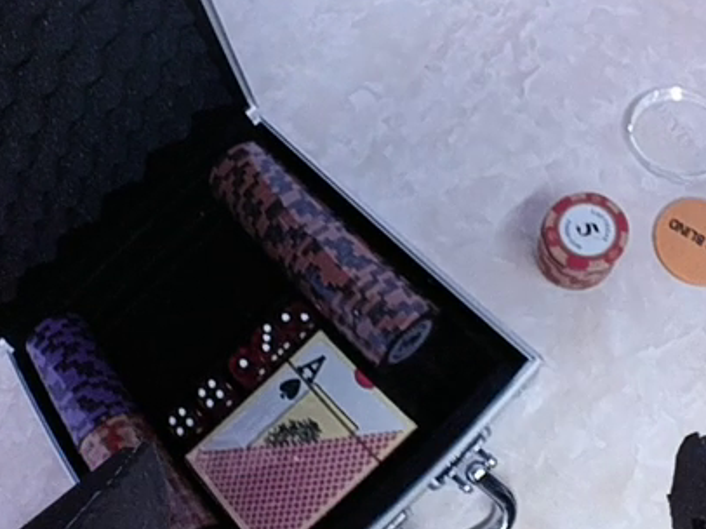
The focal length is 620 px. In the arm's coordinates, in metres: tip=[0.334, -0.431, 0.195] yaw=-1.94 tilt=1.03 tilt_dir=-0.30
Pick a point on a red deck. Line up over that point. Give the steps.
Red deck: pixel (299, 458)
Spot straight below the gripper: (465, 514)
Error right in the picture ≈ -0.070 m
Error up in the picture ≈ 0.025 m
Picture right, in the arm's axes = (cos(yaw), sin(yaw)) = (cos(-1.94), sin(-1.94)) = (-0.361, -0.933)
Picture up, in the arm's axes = (-sin(yaw), cos(yaw)) = (0.933, -0.361)
Move = error right × picture right + error up × picture up = -0.070 × (-0.361, -0.933) + 0.025 × (0.933, -0.361) = (0.049, 0.056) m
Target = tip + move = (0.334, -0.431) + (0.049, 0.056) = (0.383, -0.375) m
Distance to move = √(0.049² + 0.056²) = 0.074 m
Already lined up (within 0.02 m)? 0.074 ≥ 0.02, so no
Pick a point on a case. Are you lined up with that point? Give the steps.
Case: pixel (25, 75)
Spot straight below the gripper: (465, 514)
Error right in the picture ≈ -0.156 m
Error up in the picture ≈ 0.141 m
Picture right, in the arm's axes = (cos(yaw), sin(yaw)) = (cos(-1.94), sin(-1.94)) = (-0.361, -0.933)
Picture up, in the arm's axes = (-sin(yaw), cos(yaw)) = (0.933, -0.361)
Move = error right × picture right + error up × picture up = -0.156 × (-0.361, -0.933) + 0.141 × (0.933, -0.361) = (0.188, 0.095) m
Target = tip + move = (0.334, -0.431) + (0.188, 0.095) = (0.522, -0.336) m
Distance to move = √(0.188² + 0.095²) = 0.211 m
Lined up (within 0.02 m)? 0.211 ≥ 0.02, so no
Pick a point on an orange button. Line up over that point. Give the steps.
Orange button: pixel (698, 241)
Spot straight below the gripper: (465, 514)
Error right in the picture ≈ 0.129 m
Error up in the picture ≈ 0.124 m
Picture right, in the arm's axes = (cos(yaw), sin(yaw)) = (cos(-1.94), sin(-1.94)) = (-0.361, -0.933)
Picture up, in the arm's axes = (-sin(yaw), cos(yaw)) = (0.933, -0.361)
Move = error right × picture right + error up × picture up = 0.129 × (-0.361, -0.933) + 0.124 × (0.933, -0.361) = (0.069, -0.165) m
Target = tip + move = (0.334, -0.431) + (0.069, -0.165) = (0.403, -0.596) m
Distance to move = √(0.069² + (-0.165)²) = 0.179 m
Already lined up (within 0.02 m)? 0.179 ≥ 0.02, so no
